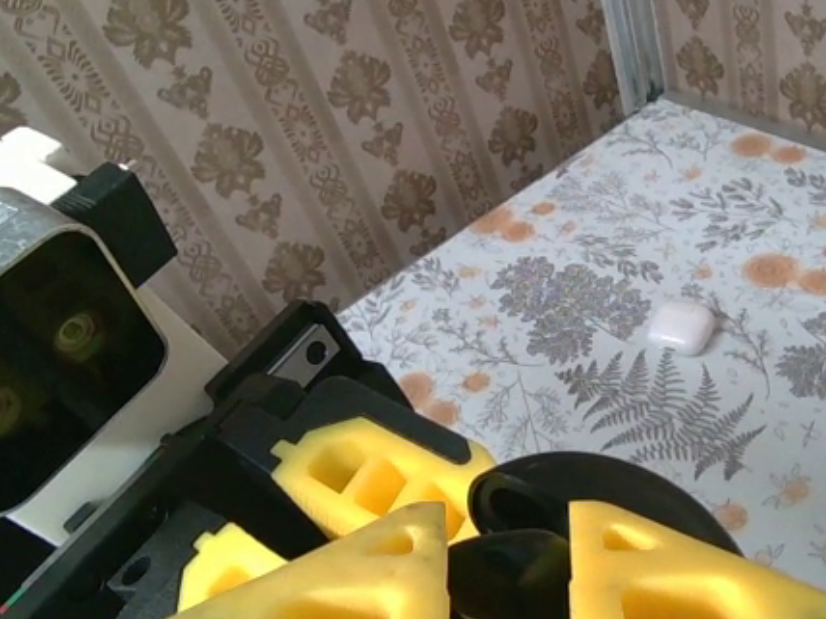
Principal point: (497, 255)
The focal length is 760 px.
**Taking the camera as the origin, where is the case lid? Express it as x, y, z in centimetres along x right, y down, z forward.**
(2.1, 3.4, 10.7)

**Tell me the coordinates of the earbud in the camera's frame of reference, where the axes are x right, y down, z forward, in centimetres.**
(0.3, 4.2, 8.8)

